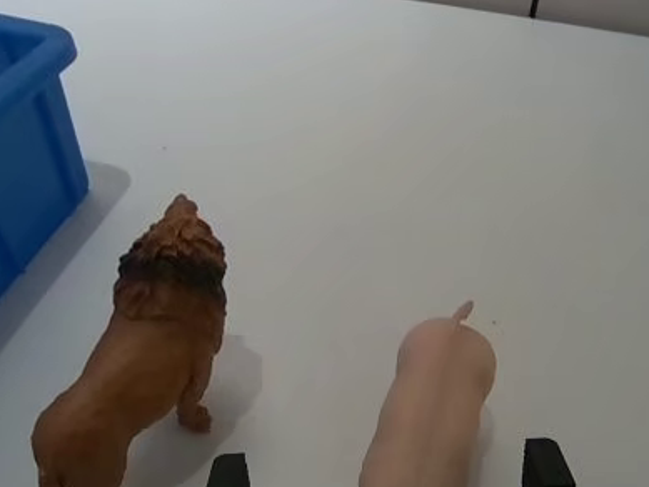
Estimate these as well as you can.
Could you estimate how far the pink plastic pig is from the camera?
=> 17.6 centimeters.
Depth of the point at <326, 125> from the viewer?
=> 36.0 centimeters.
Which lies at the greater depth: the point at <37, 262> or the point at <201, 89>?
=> The point at <201, 89>.
